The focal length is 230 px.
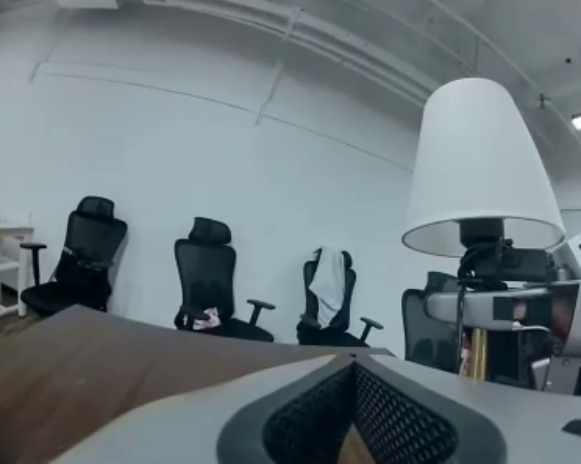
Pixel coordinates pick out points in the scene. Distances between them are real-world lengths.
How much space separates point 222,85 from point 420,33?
6.233 ft

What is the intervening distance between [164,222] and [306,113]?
1556 millimetres

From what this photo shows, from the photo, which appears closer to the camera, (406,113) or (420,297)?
(420,297)

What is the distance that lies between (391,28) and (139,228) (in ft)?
10.130

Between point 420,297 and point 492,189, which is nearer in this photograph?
point 492,189

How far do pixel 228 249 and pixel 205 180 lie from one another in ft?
1.960

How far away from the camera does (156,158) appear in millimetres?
1921

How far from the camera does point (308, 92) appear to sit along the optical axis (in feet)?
6.936

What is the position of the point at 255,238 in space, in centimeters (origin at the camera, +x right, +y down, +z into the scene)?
(-29.3, 5.1, 200.2)

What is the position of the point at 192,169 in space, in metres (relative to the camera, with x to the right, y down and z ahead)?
(-0.821, -0.513, 1.959)

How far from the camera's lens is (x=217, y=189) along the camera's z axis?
198.0cm

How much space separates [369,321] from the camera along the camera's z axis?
1.787 meters

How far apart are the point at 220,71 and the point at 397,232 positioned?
2291mm

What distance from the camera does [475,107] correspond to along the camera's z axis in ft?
0.555

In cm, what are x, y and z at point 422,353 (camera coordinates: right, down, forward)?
(71.5, 70.1, 109.7)

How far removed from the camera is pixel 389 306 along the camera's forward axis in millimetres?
2109

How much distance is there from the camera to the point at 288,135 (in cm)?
206.9

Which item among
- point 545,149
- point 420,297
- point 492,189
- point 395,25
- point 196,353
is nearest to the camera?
point 492,189

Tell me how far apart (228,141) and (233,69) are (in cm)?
73.8

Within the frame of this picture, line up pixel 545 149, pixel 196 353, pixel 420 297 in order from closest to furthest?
pixel 196 353 < pixel 420 297 < pixel 545 149

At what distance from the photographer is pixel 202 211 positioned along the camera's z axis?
1.958 meters

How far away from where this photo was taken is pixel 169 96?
1.943 metres

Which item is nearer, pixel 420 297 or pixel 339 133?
pixel 420 297
